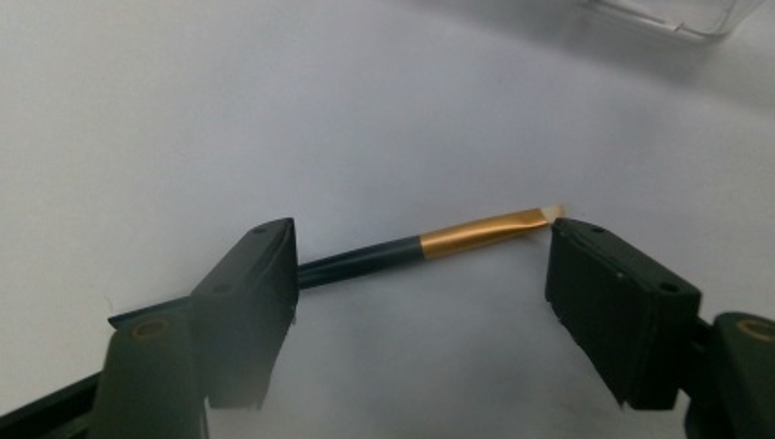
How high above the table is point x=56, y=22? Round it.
About 0 inches
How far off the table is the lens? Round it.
About 5 inches
